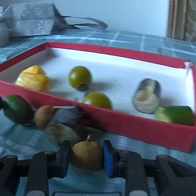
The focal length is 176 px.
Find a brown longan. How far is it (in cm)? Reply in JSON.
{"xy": [86, 156], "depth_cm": 12.6}
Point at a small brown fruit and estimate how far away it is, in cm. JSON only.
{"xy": [43, 115], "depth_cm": 18.9}
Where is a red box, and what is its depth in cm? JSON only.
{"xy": [140, 126], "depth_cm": 16.5}
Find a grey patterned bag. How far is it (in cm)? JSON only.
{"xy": [32, 20], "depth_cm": 56.1}
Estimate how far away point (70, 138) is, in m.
0.162
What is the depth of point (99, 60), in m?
0.351
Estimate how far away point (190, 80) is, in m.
0.254
